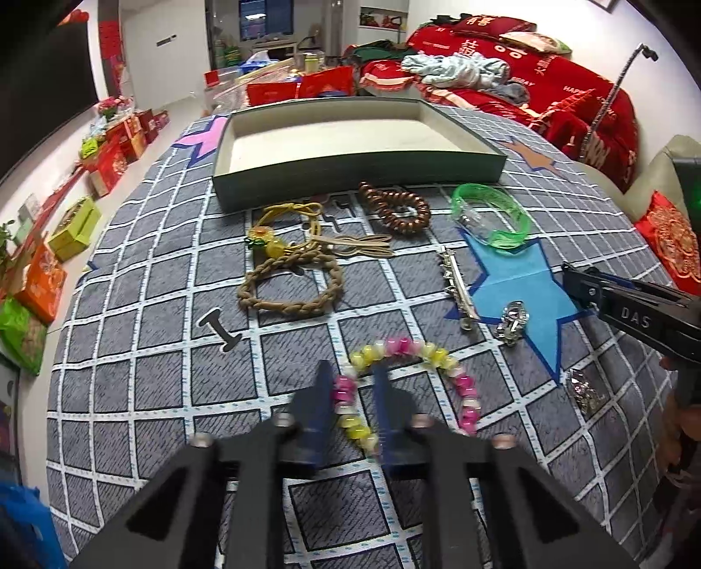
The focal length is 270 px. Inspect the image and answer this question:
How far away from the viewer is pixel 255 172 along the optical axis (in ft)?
0.663

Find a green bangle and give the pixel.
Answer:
(490, 214)

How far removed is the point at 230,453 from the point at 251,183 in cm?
21.2

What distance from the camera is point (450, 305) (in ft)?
0.604

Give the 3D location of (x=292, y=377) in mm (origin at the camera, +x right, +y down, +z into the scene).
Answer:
(-35, 45, 150)

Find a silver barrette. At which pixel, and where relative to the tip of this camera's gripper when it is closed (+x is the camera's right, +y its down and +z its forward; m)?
(455, 284), offset (0.074, -0.046, 0.056)

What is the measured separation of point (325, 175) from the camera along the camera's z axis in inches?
8.85

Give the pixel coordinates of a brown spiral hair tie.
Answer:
[394,207]

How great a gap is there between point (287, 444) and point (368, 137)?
1.228 feet

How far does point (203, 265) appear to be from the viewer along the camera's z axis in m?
0.194

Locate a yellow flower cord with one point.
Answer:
(272, 237)

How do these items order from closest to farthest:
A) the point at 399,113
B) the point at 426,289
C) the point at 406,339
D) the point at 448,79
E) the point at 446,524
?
1. the point at 446,524
2. the point at 406,339
3. the point at 426,289
4. the point at 399,113
5. the point at 448,79

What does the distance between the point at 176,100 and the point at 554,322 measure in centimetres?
512.2

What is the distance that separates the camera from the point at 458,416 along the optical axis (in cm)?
13.8

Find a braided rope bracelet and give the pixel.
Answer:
[289, 289]

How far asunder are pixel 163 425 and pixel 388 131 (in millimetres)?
432

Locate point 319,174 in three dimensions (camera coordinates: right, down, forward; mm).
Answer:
(-31, -112, 223)

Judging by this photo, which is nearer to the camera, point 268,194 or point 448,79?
point 268,194

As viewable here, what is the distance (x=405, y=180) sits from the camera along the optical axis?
0.251 m

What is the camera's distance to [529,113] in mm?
1021

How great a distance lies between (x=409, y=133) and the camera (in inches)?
13.78

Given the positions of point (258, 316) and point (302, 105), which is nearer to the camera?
point (258, 316)
